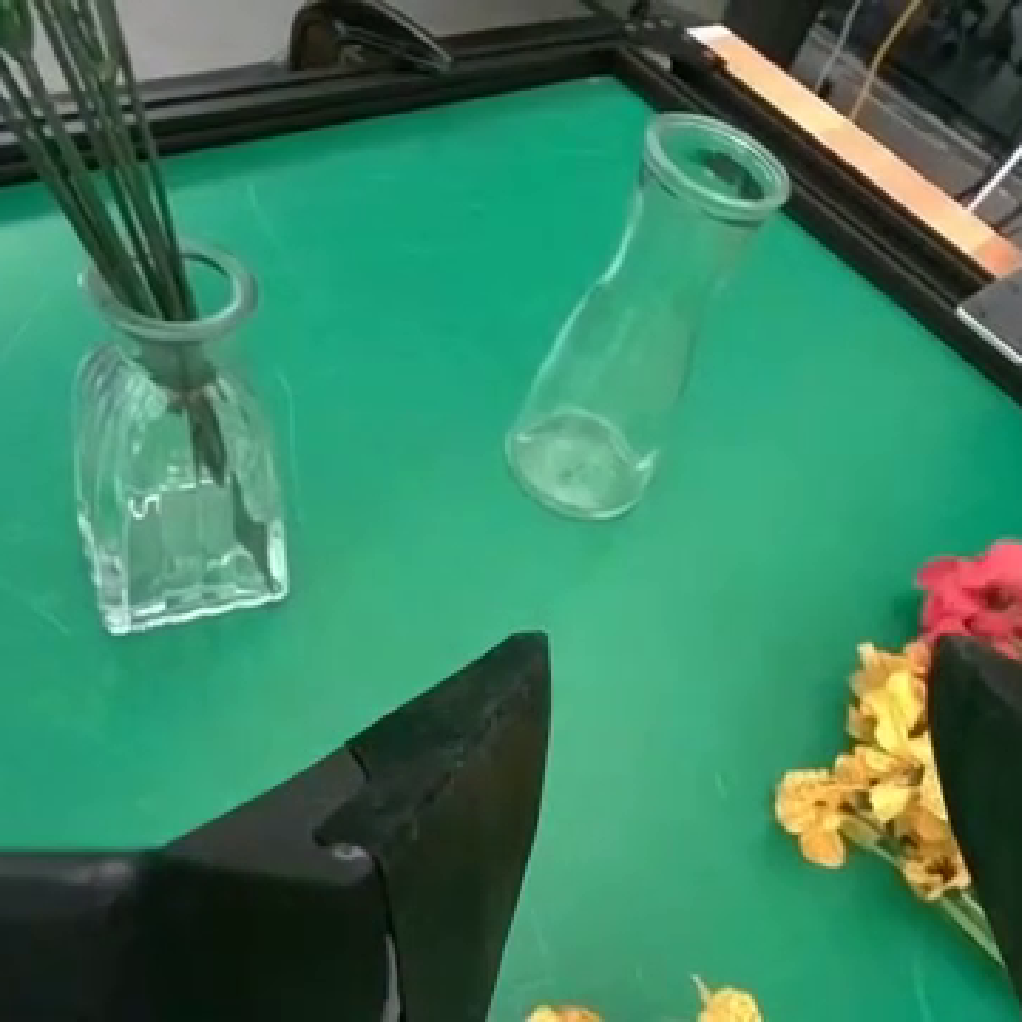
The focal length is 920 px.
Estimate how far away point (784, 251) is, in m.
0.542
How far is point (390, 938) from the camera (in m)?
0.063
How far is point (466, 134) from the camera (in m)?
0.501
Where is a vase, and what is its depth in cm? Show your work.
Location: (586, 438)
Opposite edges: (551, 509), (734, 127)
Size in pixels = sqrt((734 - 551)**2 + (509 - 127)**2) = 424 px
Real size ~ 15.1 cm
Depth = focal length * real size / size in pixels = 920 * 15.1 / 424 = 32.8 cm
